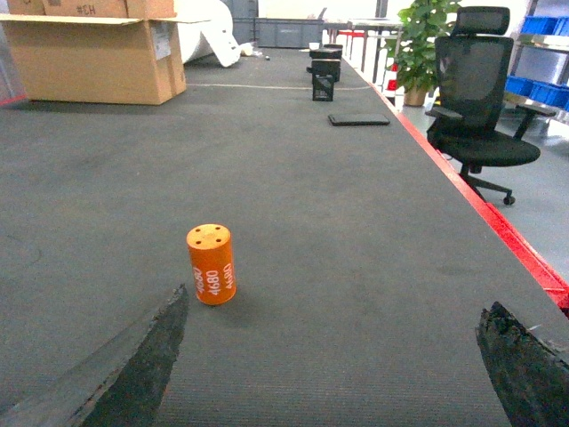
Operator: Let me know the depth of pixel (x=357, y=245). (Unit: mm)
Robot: 501 mm
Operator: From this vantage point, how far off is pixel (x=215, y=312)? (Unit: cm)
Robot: 38.6 cm
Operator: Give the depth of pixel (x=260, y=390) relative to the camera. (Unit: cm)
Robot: 31.5 cm
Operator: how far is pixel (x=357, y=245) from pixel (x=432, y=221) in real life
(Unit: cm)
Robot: 15.0 cm
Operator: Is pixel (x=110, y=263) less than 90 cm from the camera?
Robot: yes
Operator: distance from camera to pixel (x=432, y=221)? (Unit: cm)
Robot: 56.6 cm
